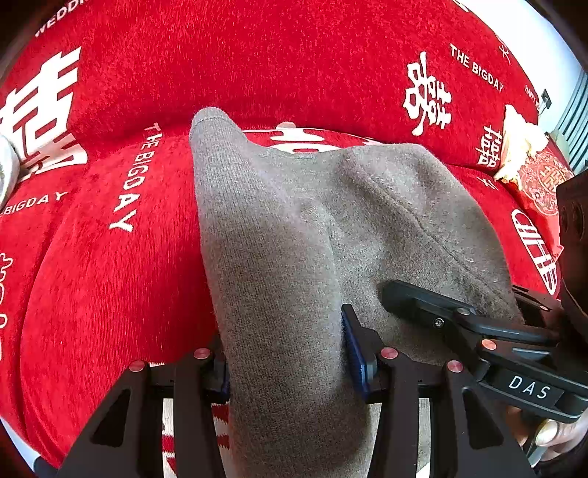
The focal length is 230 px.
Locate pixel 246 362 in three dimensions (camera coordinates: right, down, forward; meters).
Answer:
(-0.017, 0.039, 0.071)

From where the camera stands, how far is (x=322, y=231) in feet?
0.41

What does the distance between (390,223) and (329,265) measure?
0.06 metres

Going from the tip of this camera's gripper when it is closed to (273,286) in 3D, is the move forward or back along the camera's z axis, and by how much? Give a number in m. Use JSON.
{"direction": "back", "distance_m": 0.044}

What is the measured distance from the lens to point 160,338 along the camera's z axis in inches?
5.38

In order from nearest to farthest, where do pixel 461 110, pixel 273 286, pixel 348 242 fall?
pixel 273 286 < pixel 348 242 < pixel 461 110

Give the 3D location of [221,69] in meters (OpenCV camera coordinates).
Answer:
(-0.117, -0.284, 0.256)

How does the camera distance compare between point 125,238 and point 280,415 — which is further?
point 125,238

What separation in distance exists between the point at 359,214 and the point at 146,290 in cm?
17.5

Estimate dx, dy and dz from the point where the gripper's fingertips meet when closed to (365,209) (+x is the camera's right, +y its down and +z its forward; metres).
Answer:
(0.048, -0.064, 0.019)

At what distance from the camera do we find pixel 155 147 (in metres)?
0.30

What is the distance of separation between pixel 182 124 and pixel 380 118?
38.5 centimetres

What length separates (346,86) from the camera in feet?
1.05

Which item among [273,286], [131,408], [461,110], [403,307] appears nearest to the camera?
[131,408]

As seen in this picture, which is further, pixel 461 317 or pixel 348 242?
pixel 348 242

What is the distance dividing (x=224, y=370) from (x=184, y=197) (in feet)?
0.69

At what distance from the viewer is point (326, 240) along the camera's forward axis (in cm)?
12.2

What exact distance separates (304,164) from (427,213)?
0.11 metres

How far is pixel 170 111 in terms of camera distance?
11.35 inches

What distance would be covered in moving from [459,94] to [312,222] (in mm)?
638

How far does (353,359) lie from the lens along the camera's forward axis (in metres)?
0.08

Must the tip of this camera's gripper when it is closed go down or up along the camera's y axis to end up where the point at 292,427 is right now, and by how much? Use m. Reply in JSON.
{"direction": "down", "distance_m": 0.026}

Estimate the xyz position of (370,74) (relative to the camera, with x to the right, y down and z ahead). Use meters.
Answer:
(0.139, -0.328, 0.312)

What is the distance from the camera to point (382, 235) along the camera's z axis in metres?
0.14

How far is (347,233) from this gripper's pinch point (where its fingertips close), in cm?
5.7

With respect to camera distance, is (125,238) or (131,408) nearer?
(131,408)

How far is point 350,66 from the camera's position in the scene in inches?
11.66
